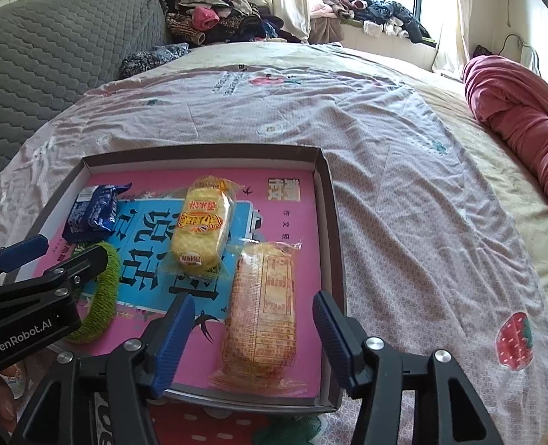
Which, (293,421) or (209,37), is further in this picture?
(209,37)

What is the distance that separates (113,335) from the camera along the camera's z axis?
0.139 metres

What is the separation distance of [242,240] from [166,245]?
6.6 centimetres

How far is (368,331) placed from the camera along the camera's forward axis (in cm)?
15.1

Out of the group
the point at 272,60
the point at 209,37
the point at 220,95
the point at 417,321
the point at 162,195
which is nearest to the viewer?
the point at 417,321

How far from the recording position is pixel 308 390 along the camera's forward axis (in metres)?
0.121

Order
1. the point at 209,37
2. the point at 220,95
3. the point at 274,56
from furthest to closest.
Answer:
the point at 209,37 → the point at 274,56 → the point at 220,95

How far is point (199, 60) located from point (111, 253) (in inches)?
36.71

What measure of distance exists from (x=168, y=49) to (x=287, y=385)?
53.56 inches

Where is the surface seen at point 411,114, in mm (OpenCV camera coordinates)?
(265, -208, 385)

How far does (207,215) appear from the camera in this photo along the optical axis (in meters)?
0.182

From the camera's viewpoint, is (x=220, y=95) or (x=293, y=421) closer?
(x=293, y=421)

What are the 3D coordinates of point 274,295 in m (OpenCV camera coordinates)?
(0.000, 0.042, 0.138)

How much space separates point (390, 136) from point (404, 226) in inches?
6.92

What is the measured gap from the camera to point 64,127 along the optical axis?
39.4 cm

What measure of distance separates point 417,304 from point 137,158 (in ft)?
1.051

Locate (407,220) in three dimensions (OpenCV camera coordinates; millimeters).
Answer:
(130, -3, 214)

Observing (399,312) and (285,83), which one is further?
(285,83)

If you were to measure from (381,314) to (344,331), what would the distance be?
0.095 meters

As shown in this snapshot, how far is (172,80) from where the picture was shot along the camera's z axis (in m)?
0.519

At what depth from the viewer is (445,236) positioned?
201 millimetres

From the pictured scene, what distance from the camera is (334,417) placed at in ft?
0.366

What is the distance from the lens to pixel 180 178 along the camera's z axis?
251 millimetres
